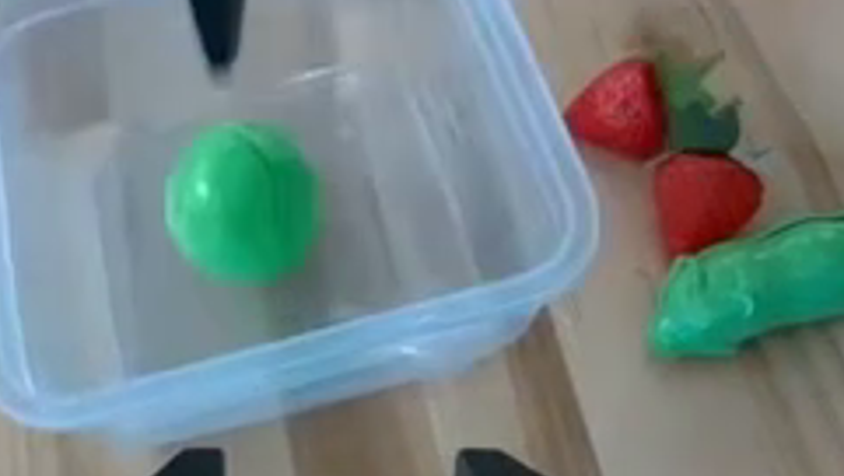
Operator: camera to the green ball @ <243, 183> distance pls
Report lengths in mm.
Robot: About 355 mm.
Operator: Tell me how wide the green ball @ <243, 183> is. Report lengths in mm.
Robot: About 49 mm.
